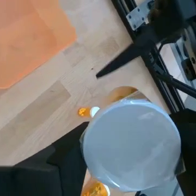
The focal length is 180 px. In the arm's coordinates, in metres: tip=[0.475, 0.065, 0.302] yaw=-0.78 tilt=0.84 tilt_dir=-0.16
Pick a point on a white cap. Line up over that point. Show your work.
White cap: at (130, 144)
Spot straight below the gripper: (10, 121)
Offset right in the image ≈ -0.020 m, ignoring height (the point only appears right of the landing spot because of the viewpoint)
Offset up in the image ≈ -0.004 m
Image right, in the arm's axes = (cos(yaw), sin(yaw)) = (cos(-0.78), sin(-0.78)) = (0.711, -0.703)
Image up, in the arm's axes = (-sin(yaw), cos(yaw)) = (0.703, 0.711)
Move = offset right · image right + offset up · image up = -0.020 · (0.711, -0.703) + (-0.004) · (0.703, 0.711) = (-0.017, 0.011) m
Goal = tip + move = (0.475, 0.065) + (-0.017, 0.011) = (0.458, 0.076) m
Length of the move = √((-0.017)² + 0.011²) = 0.02025 m
Already lined up (within 0.02 m)? 0.02025 ≥ 0.02, so no
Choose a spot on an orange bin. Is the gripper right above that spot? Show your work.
Orange bin: at (18, 37)
Spot straight below the gripper: (10, 121)
Offset right in the image ≈ 0.004 m
Offset up in the image ≈ 0.164 m
Image right, in the arm's axes = (cos(yaw), sin(yaw)) = (cos(-0.78), sin(-0.78)) = (0.711, -0.703)
Image up, in the arm's axes = (-sin(yaw), cos(yaw)) = (0.703, 0.711)
Move = offset right · image right + offset up · image up = 0.004 · (0.711, -0.703) + 0.164 · (0.703, 0.711) = (0.118, 0.114) m
Goal = tip + move = (0.475, 0.065) + (0.118, 0.114) = (0.593, 0.179) m
Length of the move = √(0.118² + 0.114²) = 0.164 m
Lined up (within 0.02 m)? 0.164 ≥ 0.02, so no
